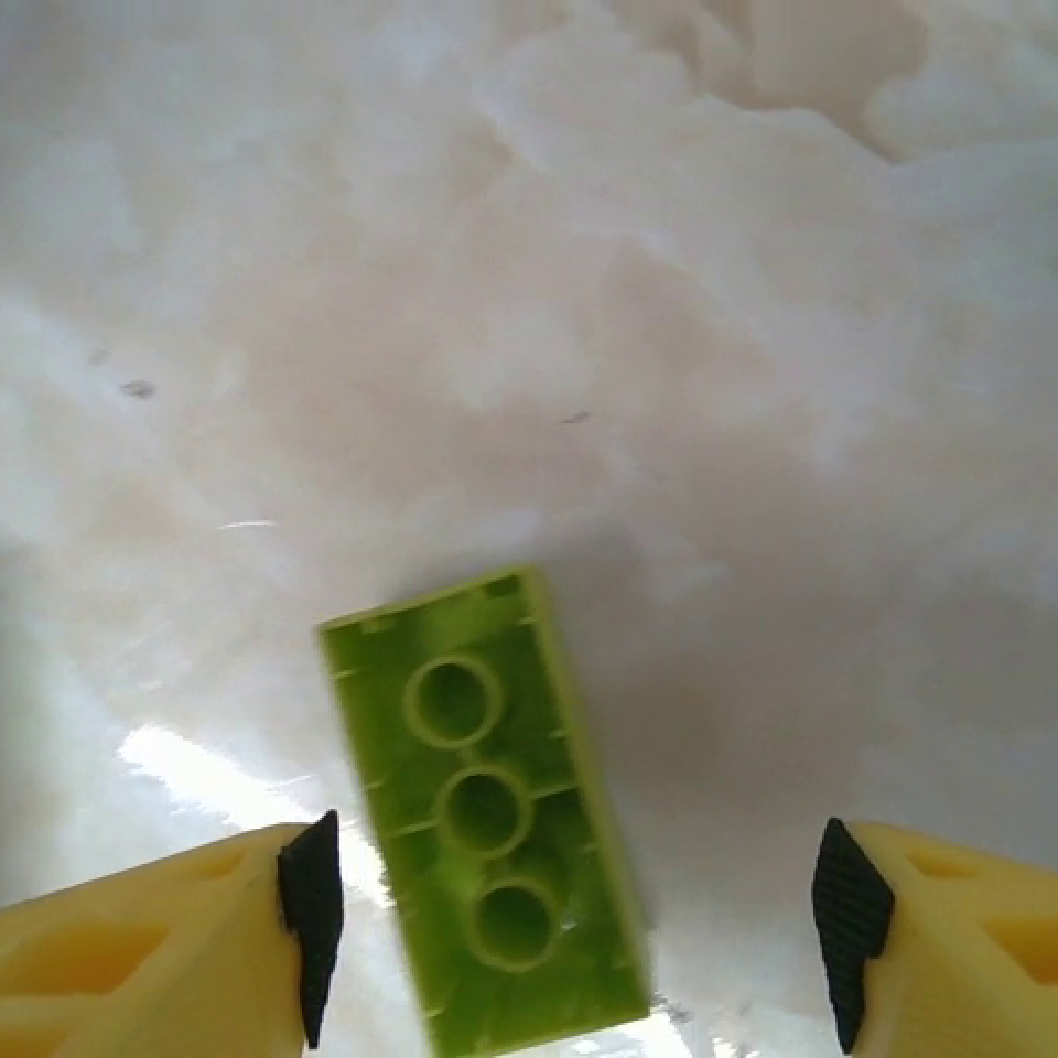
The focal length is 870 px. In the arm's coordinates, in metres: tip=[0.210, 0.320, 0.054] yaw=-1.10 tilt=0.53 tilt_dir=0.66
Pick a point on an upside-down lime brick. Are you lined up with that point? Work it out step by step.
Upside-down lime brick: pixel (490, 812)
Where the gripper would land: (601, 793)
Offset right in the image ≈ -0.016 m
Offset up in the image ≈ -0.002 m
Image right, in the arm's axes = (cos(yaw), sin(yaw)) = (cos(-1.10), sin(-1.10)) = (0.454, -0.891)
Image up, in the arm's axes = (-sin(yaw), cos(yaw)) = (0.891, 0.454)
Move = offset right × image right + offset up × image up = -0.016 × (0.454, -0.891) + (-0.002) × (0.891, 0.454) = (-0.009, 0.013) m
Goal = tip + move = (0.210, 0.320) + (-0.009, 0.013) = (0.201, 0.333) m
Distance to move = √((-0.009)² + 0.013²) = 0.016 m
Lined up (within 0.02 m)? 0.016 < 0.02, so yes
